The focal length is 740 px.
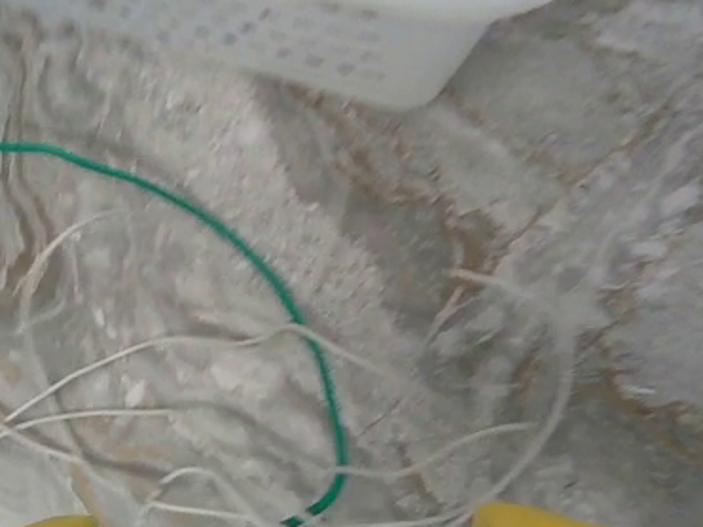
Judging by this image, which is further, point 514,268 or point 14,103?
point 14,103

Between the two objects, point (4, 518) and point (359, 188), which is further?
point (359, 188)

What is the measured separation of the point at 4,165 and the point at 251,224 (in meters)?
0.100

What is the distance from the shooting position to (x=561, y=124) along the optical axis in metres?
0.279

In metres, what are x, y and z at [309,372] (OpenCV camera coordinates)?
(-0.014, 0.036, 0.242)

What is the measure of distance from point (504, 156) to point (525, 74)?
37mm

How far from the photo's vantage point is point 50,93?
0.935ft

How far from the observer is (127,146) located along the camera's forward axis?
0.904 feet

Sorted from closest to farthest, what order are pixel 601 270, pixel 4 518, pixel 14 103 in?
pixel 4 518 → pixel 601 270 → pixel 14 103

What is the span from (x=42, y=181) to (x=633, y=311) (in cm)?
21.4

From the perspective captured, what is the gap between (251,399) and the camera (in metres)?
0.238

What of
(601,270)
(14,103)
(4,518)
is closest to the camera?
(4,518)

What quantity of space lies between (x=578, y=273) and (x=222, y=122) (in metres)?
0.139

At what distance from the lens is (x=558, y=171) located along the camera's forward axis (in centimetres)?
27.1

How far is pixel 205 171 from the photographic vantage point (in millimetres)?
271

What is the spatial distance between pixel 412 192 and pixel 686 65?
0.383 feet

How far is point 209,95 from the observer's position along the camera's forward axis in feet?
0.933

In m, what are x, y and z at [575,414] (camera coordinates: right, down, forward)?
(0.069, 0.047, 0.238)

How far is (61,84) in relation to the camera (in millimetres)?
287

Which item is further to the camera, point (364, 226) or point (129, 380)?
point (364, 226)

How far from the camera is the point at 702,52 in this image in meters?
0.292

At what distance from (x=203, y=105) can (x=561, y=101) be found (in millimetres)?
135

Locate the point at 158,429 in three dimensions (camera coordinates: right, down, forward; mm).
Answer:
(-63, 54, 234)
